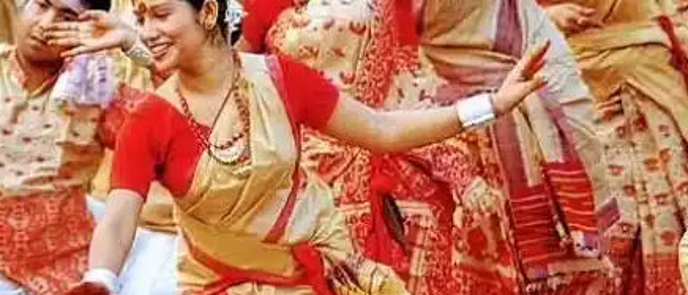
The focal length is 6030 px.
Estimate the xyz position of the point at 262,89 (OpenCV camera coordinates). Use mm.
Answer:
(-140, -101, 10422)

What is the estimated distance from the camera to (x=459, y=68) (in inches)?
513

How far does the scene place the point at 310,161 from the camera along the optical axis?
39.2ft

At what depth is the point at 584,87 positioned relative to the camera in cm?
1353

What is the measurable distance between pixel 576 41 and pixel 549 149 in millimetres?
1607

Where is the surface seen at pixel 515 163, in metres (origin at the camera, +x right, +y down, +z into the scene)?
(0.38, 0.03, 13.22)

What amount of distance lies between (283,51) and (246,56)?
1479 millimetres

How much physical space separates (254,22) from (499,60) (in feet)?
3.15

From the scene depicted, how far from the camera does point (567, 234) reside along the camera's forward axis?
43.7ft

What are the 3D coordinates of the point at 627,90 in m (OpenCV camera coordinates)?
(0.71, -0.14, 15.20)

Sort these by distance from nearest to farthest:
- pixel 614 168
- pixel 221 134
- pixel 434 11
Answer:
pixel 221 134 → pixel 434 11 → pixel 614 168

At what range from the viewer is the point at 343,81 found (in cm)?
1194

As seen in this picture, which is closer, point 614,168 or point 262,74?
point 262,74

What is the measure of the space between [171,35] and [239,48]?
1.34m

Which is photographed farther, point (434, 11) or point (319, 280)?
point (434, 11)

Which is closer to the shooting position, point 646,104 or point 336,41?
point 336,41

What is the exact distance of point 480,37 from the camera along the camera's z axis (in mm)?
13035

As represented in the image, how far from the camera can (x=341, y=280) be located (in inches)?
417

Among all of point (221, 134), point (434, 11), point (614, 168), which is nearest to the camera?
point (221, 134)

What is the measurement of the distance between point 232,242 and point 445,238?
2.34 meters

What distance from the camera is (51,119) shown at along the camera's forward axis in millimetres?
14838

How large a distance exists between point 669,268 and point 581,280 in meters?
1.72

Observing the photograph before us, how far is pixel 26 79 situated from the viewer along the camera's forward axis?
48.7 feet
